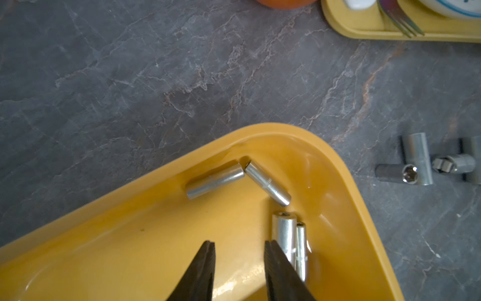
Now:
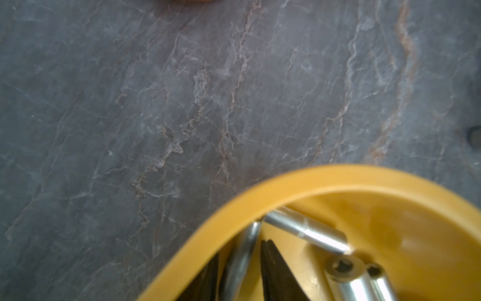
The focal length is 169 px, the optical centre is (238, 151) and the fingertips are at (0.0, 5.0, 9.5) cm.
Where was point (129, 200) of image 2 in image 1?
[157, 102]
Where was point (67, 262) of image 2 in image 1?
[95, 122]
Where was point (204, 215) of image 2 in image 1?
[204, 137]
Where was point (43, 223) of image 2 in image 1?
[88, 87]
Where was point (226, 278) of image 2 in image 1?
[204, 179]
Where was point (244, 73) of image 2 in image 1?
[266, 62]
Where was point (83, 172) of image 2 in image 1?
[132, 68]
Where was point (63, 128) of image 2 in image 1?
[129, 31]
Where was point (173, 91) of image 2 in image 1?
[216, 48]
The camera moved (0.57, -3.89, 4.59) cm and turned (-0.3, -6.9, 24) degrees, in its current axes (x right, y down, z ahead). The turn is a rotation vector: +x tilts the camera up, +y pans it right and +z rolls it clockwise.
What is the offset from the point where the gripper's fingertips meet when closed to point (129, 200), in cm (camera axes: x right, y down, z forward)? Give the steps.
Match in image 1: (157, 102)
Lens distortion: small, but non-square pixels can throw off triangulation
Estimated depth ≈ 10.2 cm
Right of the camera ≈ -6.6 cm
Down from the camera ≈ 2.7 cm
From the fingertips = (right, down, depth) - fingertips = (-6.6, 2.7, 10.2) - (0.0, 5.0, 9.5) = (-6.6, -2.3, 0.7) cm
Between the fingers? no
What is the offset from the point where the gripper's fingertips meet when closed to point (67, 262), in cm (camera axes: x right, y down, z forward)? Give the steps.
Match in image 1: (95, 122)
Lens distortion: small, but non-square pixels can throw off triangulation
Estimated depth ≈ 9.9 cm
Right of the camera ≈ -10.2 cm
Down from the camera ≈ 6.1 cm
From the fingertips = (right, down, depth) - fingertips = (-10.2, 6.1, 9.9) - (0.0, 5.0, 9.5) = (-10.2, 1.1, 0.4) cm
Between the fingers? no
